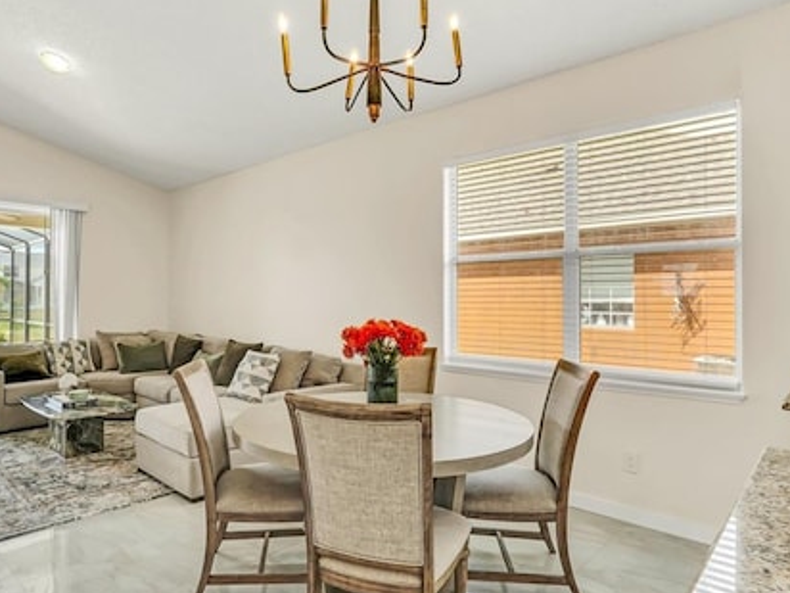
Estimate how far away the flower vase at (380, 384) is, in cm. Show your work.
Edges: (382, 362), (382, 403)
Real size ≈ 18.5 cm
Size in the image = 403 - 362 = 41 px
Focal length ≈ 570 px
Distance = focal length × real size / size in the image = 570 × 18.5 / 41 = 257.2 cm
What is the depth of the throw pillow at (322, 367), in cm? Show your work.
Edges: (304, 373), (341, 373)
Real size ≈ 29.9 cm
Size in the image = 341 - 304 = 37 px
Distance = focal length × real size / size in the image = 570 × 29.9 / 37 = 460.6 cm
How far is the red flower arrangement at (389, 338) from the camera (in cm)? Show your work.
Edges: (341, 344), (427, 337)
Real size ≈ 38.3 cm
Size in the image = √((427 - 341)² + (344 - 337)²) = 86 px
Distance = focal length × real size / size in the image = 570 × 38.3 / 86 = 253.8 cm
